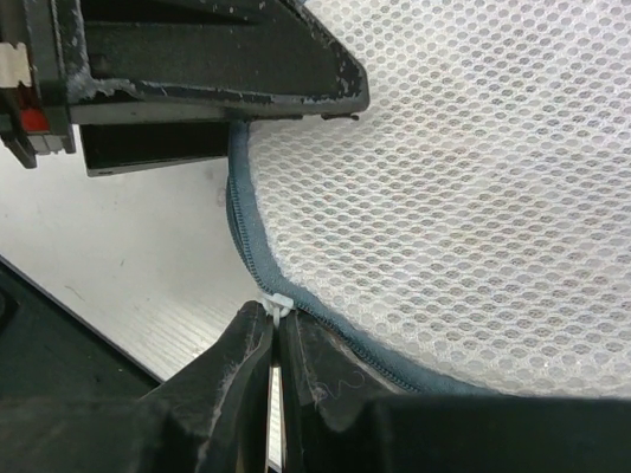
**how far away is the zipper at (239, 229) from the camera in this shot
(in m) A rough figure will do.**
0.15 m.

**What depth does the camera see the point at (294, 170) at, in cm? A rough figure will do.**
15 cm.

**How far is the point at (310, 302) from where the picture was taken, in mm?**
132 mm.

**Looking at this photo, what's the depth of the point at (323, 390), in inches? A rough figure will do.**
3 in.

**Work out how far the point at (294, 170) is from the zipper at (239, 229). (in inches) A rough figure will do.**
1 in.

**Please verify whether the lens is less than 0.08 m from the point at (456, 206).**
No.

